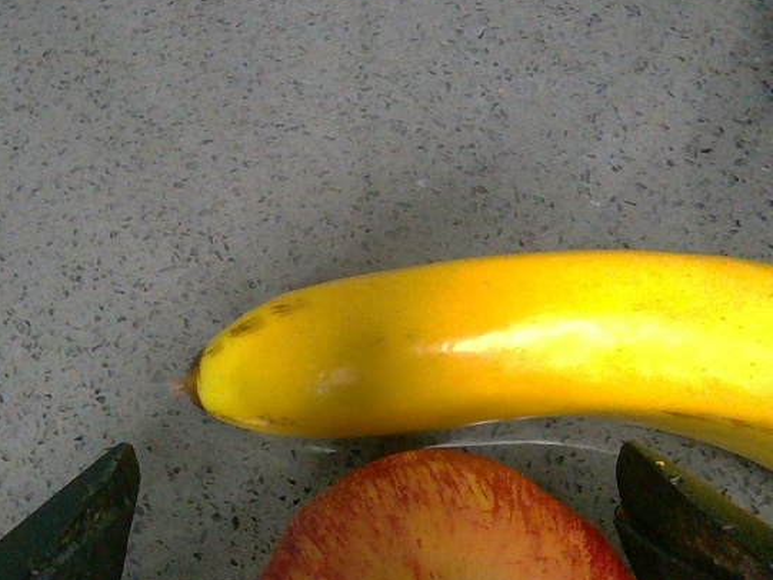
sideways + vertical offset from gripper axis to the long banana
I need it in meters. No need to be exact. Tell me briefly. Roughly 0.05m to the right and 0.02m up.
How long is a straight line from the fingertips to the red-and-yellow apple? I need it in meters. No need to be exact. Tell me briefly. 0.03m.
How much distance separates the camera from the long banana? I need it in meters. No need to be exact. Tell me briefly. I'd estimate 0.10m.
